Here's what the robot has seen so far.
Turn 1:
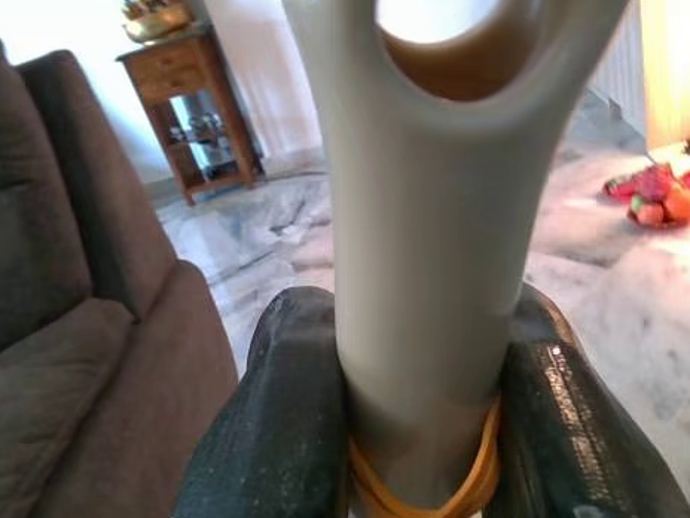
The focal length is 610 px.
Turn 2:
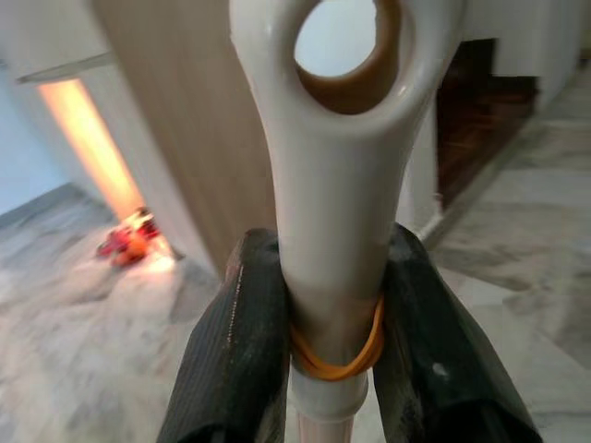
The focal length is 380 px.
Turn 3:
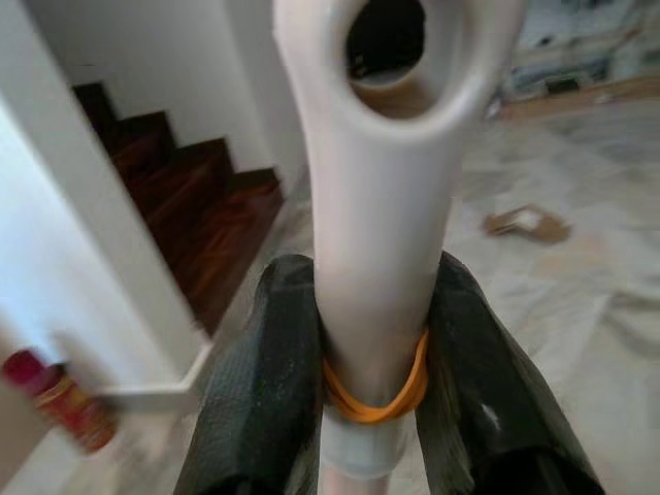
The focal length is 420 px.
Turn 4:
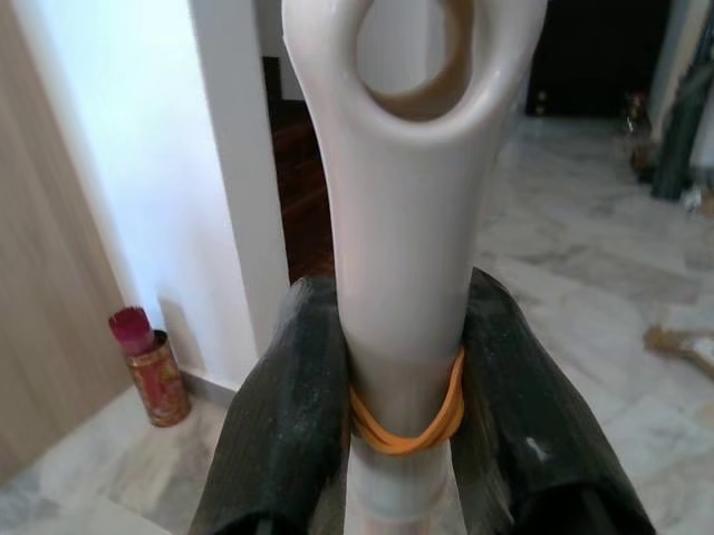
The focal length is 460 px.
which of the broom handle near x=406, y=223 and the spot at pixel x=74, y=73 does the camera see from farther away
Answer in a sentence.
The spot at pixel x=74, y=73, it's more distant.
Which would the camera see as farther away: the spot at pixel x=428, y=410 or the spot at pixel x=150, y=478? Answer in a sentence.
The farther one is the spot at pixel x=150, y=478.
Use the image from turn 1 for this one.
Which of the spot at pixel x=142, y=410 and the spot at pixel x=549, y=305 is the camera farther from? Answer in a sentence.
That would be the spot at pixel x=142, y=410.
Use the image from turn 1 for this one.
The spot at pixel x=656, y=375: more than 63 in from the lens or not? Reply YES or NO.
NO
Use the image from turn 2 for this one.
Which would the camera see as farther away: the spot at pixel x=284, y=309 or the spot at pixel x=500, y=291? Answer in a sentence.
It would be the spot at pixel x=500, y=291.
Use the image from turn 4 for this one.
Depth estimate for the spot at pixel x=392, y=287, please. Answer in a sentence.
I'd estimate 2.4 in.
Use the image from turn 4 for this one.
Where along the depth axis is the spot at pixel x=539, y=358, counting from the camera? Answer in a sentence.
The spot at pixel x=539, y=358 sits about 2.6 in away.
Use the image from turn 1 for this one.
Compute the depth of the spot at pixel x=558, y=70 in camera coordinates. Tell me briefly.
Maybe 3.1 in.
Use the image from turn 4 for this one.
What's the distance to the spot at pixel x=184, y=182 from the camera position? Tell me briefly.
Estimated at 33.1 in.
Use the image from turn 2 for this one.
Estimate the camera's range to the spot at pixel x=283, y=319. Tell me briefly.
Roughly 2.4 in.
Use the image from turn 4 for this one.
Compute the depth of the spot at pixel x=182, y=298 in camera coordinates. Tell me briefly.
Looks like 39.4 in.
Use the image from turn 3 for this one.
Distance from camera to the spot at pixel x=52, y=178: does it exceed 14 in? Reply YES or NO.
YES
